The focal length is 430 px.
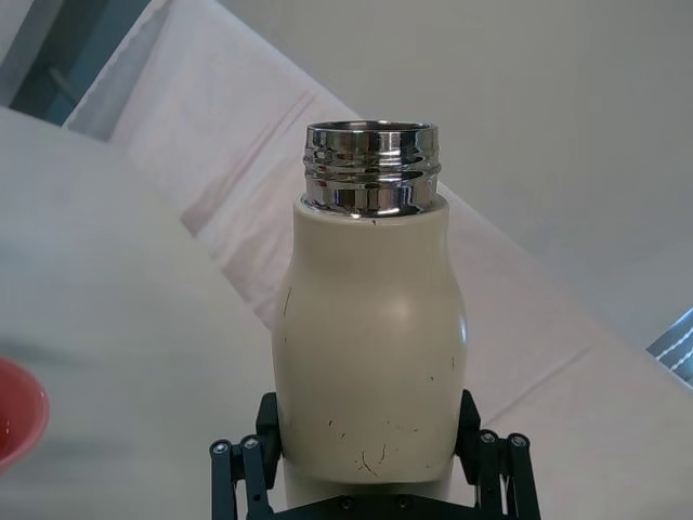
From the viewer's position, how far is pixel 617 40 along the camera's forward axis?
0.685 meters

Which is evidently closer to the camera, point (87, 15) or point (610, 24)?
point (610, 24)

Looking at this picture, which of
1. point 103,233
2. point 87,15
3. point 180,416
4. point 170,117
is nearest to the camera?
point 180,416

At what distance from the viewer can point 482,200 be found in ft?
2.627

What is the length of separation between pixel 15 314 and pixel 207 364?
176 mm

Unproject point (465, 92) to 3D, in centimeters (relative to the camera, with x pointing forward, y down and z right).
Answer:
(79.4, -32.6, 21.5)

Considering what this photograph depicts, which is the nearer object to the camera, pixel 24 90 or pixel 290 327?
pixel 290 327

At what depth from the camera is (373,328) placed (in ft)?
0.402

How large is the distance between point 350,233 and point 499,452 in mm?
95

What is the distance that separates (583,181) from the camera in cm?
70.9

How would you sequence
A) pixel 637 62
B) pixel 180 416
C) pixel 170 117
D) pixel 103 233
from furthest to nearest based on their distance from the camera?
pixel 170 117 > pixel 637 62 > pixel 103 233 > pixel 180 416

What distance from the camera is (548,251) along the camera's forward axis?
74.5cm

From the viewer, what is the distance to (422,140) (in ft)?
0.383

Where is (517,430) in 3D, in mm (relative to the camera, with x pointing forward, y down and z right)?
(514, 199, 202)

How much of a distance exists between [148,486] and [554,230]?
2.304ft

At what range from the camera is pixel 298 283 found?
132mm

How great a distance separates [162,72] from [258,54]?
0.726 feet

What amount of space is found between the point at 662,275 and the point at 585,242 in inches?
4.71

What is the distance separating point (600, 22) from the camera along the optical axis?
2.271 feet

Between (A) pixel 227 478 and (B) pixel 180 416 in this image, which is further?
(B) pixel 180 416

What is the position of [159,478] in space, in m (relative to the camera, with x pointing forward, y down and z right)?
(0.312, 0.156, -0.141)

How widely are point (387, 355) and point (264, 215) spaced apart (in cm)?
59.8

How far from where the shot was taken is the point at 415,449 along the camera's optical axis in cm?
14.0
